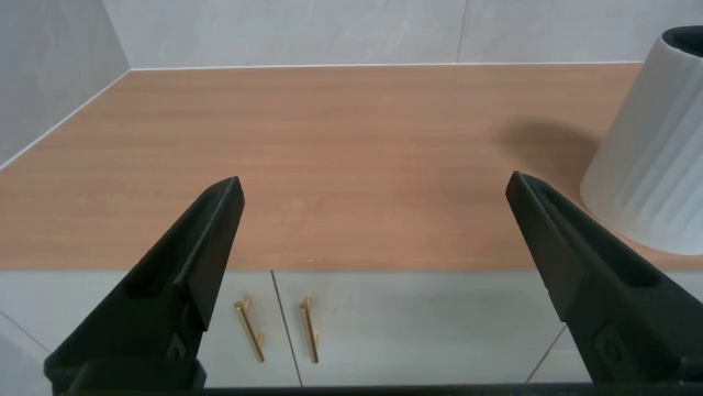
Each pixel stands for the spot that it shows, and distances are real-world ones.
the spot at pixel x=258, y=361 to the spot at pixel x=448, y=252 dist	36.1 centimeters.
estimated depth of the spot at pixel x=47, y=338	52.6 centimeters.
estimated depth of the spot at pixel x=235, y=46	83.8 centimeters.
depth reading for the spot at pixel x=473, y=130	61.2 centimeters.
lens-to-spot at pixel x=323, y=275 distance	41.4 centimeters.
